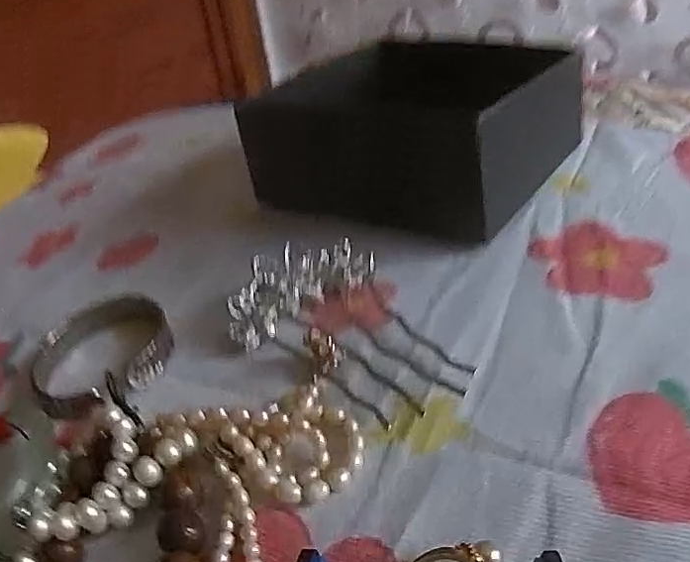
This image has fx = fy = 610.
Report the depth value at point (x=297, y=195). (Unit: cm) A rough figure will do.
29 cm
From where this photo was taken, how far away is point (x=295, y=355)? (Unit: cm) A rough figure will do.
21 cm
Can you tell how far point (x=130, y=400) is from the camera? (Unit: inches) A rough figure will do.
8 in
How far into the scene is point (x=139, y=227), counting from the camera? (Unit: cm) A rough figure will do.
33 cm
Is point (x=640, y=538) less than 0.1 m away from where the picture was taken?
No
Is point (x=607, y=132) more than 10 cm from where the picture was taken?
Yes
